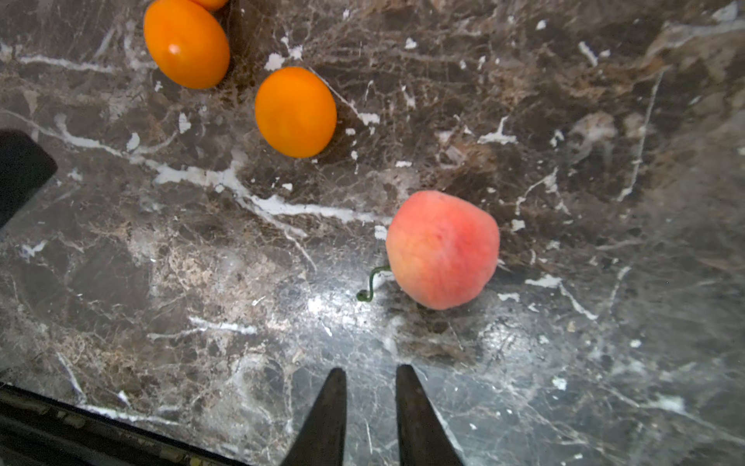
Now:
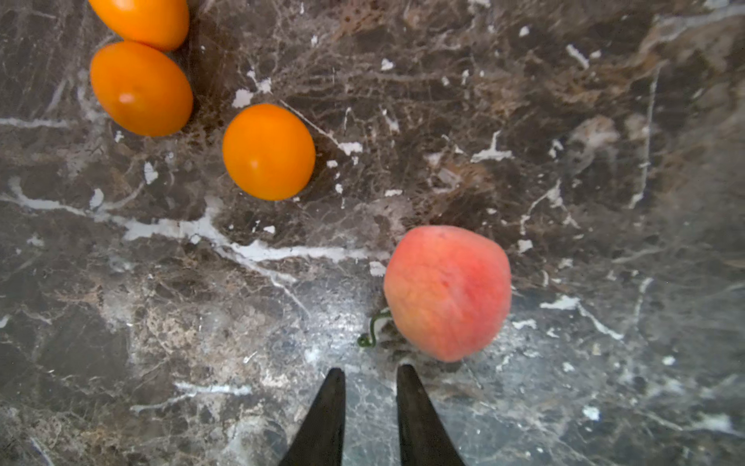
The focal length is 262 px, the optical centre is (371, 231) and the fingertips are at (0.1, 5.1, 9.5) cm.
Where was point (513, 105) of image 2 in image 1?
[523, 94]
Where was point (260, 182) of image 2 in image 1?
[286, 139]
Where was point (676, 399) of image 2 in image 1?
[638, 379]
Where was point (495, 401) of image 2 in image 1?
[474, 363]
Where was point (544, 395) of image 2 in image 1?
[519, 363]
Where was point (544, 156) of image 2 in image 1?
[545, 144]
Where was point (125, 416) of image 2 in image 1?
[141, 342]
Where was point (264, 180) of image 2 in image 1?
[290, 138]
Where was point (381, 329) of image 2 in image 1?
[379, 287]
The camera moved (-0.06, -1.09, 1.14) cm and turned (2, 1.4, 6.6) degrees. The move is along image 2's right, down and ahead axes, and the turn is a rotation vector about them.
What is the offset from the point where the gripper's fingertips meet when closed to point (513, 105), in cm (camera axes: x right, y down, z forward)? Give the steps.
Match in image 1: (523, 94)
Lens distortion: small
With the camera's turn undone = (523, 94) rotated by (-2, -1.4, -6.6) degrees = (496, 92)
Disparity in x = 496 − 513 = -17 px
Pixels from centre = 496 − 371 = 125 px
Depth = (focal length × move right − pixels from centre × move ahead) / disparity = (262 × (-0.06) − 125 × 1.14) / (-17) = (-15.72 − 142.5) / (-17) = -158.22 / (-17) = 9.3 cm
Right of the camera ≈ 5.1 cm
Down from the camera ≈ -4.2 cm
From the fingertips = (right, down, depth) − fingertips = (5.1, -4.2, 9.3) − (0.1, 5.1, 9.5) = (5.0, -9.3, -0.2) cm
Is that point where the fingertips would close? no
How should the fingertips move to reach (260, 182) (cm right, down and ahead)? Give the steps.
Match in image 1: (286, 139)
Lens distortion: small, but non-square pixels can throw off triangulation
Depth by eye ≈ 9.4 cm
Right of the camera = (x − centre x) × depth / focal length = (260 − 371) × 9.4 / 262 = -4.0 cm
Down from the camera = (y − centre y) × depth / focal length = (182 − 231) × 9.4 / 262 = -1.8 cm
From the fingertips = (right, down, depth) − fingertips = (-4.0, -1.8, 9.4) − (0.1, 5.1, 9.5) = (-4.1, -6.9, -0.1) cm
Is that point where the fingertips would close? no
